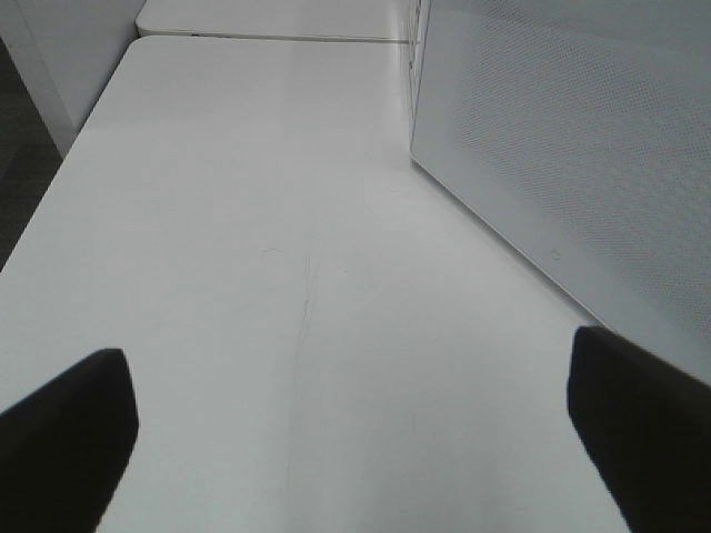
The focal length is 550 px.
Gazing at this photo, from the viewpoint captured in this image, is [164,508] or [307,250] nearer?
[164,508]

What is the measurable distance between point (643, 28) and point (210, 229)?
0.359 m

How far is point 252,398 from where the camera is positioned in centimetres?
38.9

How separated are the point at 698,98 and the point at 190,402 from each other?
1.184 feet

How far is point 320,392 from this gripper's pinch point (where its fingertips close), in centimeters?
28.3

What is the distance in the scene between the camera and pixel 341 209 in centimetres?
51.0

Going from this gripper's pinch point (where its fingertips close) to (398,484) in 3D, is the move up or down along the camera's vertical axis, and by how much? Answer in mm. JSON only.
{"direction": "down", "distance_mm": 123}

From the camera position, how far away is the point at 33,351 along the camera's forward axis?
410 mm

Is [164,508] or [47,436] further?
[164,508]

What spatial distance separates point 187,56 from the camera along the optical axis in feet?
2.204

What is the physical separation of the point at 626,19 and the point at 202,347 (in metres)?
0.348

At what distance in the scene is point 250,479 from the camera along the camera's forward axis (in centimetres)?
35.3

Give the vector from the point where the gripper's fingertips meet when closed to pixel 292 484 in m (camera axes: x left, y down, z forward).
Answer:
(0.038, 0.123, 0.231)

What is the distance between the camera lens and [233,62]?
2.180 feet

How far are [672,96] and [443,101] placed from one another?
0.197m

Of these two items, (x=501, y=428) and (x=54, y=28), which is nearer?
(x=501, y=428)

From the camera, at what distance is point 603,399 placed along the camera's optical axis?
10.8cm

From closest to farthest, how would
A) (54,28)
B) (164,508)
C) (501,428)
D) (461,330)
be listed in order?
(164,508)
(501,428)
(461,330)
(54,28)

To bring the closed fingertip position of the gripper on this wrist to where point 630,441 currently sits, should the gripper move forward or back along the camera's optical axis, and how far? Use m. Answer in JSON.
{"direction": "back", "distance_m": 0.021}

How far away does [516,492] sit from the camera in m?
0.351

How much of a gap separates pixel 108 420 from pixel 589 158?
1.103 feet

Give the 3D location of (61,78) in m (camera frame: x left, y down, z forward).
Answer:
(0.287, -0.162, 0.545)

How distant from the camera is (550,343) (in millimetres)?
422

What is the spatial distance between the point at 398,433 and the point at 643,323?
187 millimetres

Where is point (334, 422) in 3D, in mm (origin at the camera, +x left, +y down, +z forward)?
(13, 124, 378)

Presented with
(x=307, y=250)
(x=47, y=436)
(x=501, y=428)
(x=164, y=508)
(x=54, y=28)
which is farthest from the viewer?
(x=54, y=28)

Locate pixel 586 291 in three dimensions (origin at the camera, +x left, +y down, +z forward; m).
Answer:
(-0.178, 0.037, 0.421)
